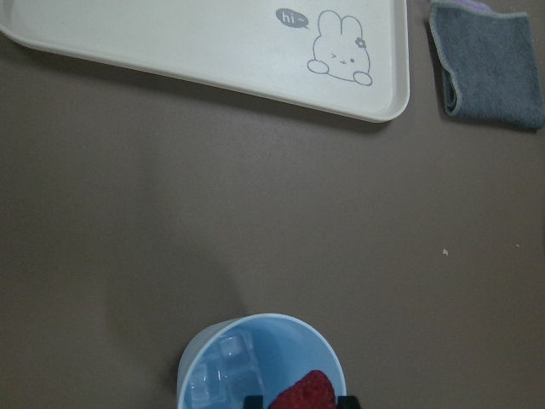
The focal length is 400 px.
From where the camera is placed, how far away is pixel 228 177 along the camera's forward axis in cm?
27.4

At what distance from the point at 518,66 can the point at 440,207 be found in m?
0.184

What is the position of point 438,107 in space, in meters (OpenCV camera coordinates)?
(0.148, -0.089, 0.356)

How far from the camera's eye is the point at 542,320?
1.137 ft

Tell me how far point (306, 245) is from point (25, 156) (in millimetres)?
186

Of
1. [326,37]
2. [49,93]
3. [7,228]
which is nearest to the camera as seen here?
[7,228]

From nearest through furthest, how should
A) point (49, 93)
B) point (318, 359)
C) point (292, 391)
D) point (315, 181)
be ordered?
1. point (292, 391)
2. point (318, 359)
3. point (49, 93)
4. point (315, 181)

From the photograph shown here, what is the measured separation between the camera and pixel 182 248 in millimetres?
254

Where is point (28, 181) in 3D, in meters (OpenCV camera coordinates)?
(-0.143, -0.015, 0.231)

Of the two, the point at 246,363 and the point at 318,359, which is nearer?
the point at 318,359

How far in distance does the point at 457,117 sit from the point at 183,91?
243mm

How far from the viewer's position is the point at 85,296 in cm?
22.9

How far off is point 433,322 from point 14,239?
29.3cm

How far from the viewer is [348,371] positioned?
0.902 ft

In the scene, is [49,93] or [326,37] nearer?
[49,93]

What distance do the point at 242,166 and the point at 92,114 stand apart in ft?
0.333

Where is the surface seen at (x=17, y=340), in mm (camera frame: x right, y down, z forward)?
(-139, 72, 214)

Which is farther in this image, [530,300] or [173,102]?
[530,300]

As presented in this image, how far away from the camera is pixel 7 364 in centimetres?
21.0

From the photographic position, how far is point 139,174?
0.254m

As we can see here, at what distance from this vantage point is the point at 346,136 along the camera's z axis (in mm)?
315

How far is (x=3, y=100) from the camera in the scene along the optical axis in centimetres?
23.5
